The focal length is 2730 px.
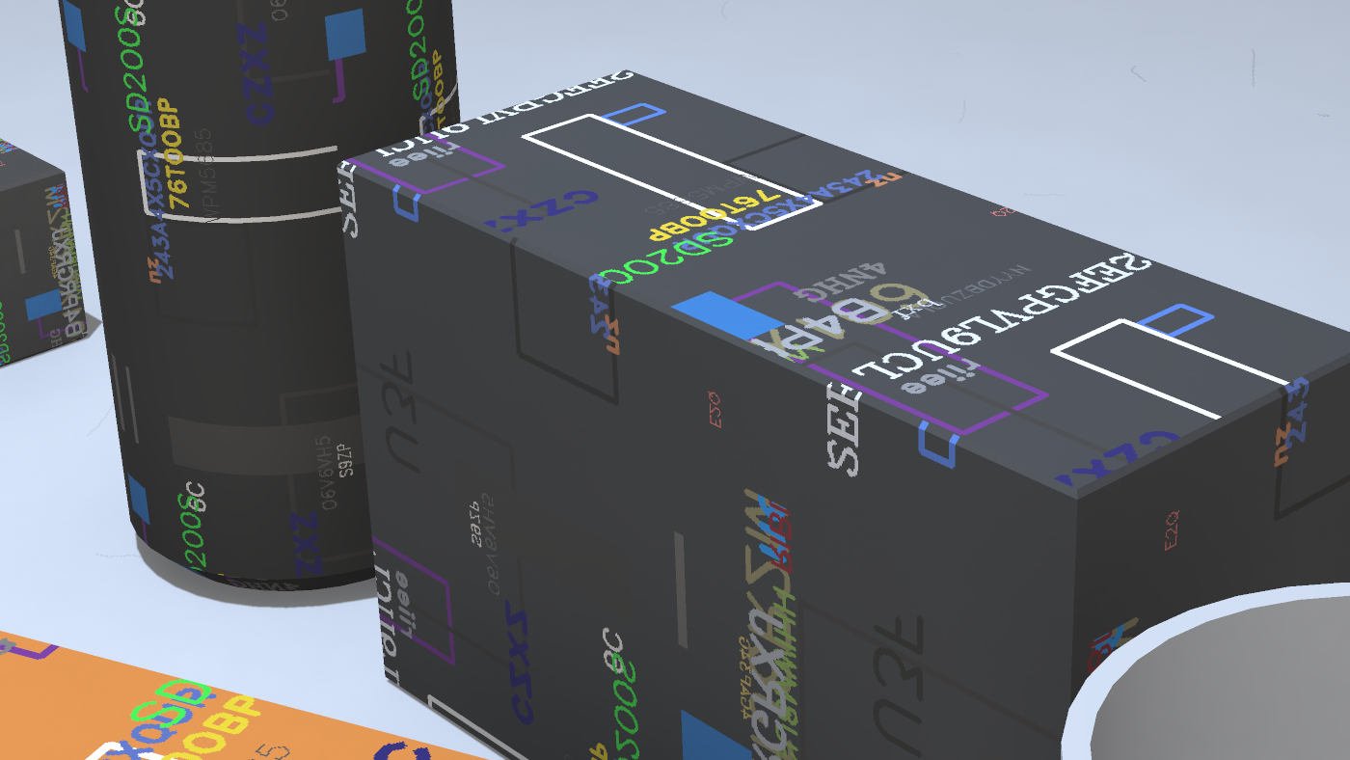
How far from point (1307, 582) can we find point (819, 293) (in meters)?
0.076

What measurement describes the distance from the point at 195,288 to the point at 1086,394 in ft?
0.594

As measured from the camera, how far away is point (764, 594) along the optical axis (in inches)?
14.77

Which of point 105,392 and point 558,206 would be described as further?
point 105,392

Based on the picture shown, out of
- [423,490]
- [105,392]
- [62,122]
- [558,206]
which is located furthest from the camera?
[62,122]

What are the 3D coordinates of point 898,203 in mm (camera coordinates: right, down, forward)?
(33, -26, 402)

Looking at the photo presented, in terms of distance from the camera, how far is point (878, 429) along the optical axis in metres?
0.345

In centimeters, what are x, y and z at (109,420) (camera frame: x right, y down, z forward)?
(-11.6, 0.8, 56.1)

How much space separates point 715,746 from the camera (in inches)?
15.59

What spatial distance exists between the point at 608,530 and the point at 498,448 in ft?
0.087

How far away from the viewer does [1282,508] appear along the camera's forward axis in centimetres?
35.2

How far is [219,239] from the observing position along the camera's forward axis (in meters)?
0.459

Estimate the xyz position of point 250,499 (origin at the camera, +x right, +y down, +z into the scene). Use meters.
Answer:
(-0.075, 0.021, 0.481)

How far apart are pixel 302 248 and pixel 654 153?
72mm

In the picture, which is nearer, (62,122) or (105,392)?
(105,392)

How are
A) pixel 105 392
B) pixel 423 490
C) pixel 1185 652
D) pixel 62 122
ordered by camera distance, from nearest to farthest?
pixel 1185 652 < pixel 423 490 < pixel 105 392 < pixel 62 122

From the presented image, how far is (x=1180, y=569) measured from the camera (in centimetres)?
34.0

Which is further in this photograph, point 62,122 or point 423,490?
point 62,122

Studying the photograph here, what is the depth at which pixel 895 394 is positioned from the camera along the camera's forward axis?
0.346 metres

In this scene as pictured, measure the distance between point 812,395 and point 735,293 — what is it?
0.091ft

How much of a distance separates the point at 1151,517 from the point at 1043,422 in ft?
0.058

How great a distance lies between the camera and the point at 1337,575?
36.6cm

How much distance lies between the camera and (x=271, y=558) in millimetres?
486
